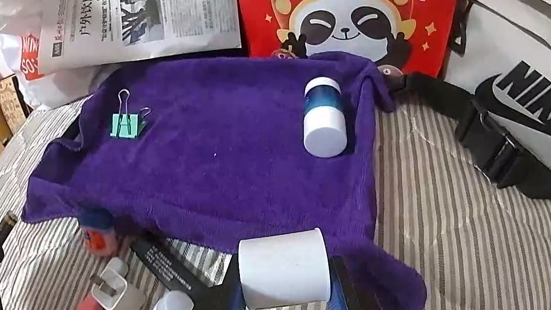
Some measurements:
gripper opening for the white roll at (282, 270):
32 millimeters
the small white bottle at (323, 119) - width:
33 millimeters
the white roll at (282, 270) distance from the small white bottle at (323, 119):
159 millimeters
the small white bottle at (323, 119) z distance from camera:
237 millimeters
